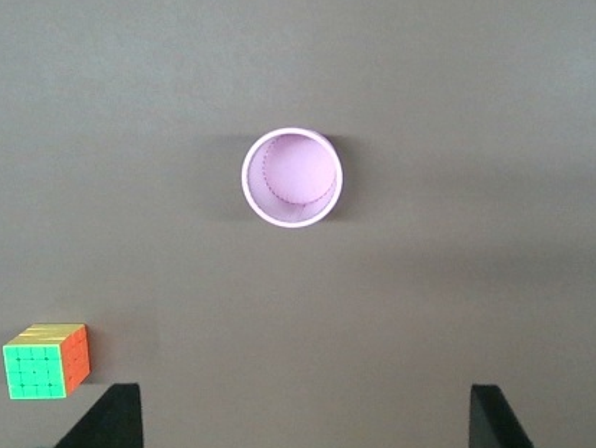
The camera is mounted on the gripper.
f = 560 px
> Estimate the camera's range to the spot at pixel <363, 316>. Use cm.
around 62.4 centimetres
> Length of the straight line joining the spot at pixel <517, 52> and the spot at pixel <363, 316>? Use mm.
around 326 millimetres
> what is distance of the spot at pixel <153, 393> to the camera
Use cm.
around 66.3 centimetres
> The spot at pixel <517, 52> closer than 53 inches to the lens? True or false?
true
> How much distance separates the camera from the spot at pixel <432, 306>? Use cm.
around 61.5 centimetres
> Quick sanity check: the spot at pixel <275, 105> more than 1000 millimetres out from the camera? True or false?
false
